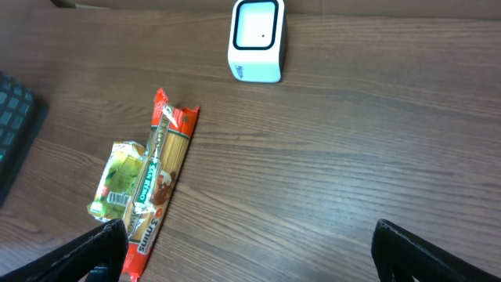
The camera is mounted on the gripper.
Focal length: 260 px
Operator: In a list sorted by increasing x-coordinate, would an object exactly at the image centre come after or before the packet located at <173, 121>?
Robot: After
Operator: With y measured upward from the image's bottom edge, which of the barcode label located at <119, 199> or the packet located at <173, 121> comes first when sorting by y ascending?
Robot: The barcode label
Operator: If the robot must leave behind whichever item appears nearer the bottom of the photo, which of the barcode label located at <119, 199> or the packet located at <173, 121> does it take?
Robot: The packet
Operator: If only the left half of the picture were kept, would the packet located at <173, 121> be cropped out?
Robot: No
